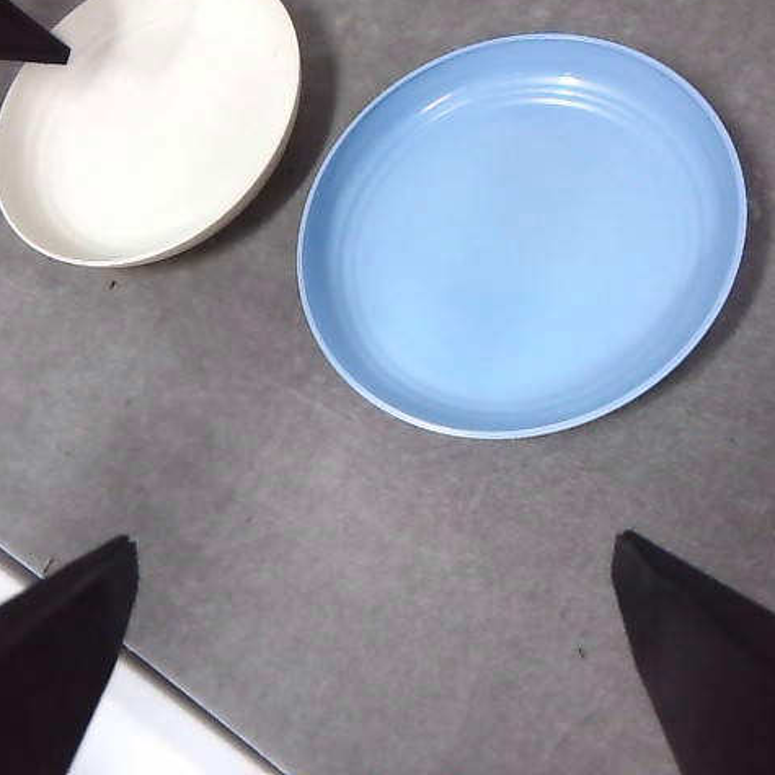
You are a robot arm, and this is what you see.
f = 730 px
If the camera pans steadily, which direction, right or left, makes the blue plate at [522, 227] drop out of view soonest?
left
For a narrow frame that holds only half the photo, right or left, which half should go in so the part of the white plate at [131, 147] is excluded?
right
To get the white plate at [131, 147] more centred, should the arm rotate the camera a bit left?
yes
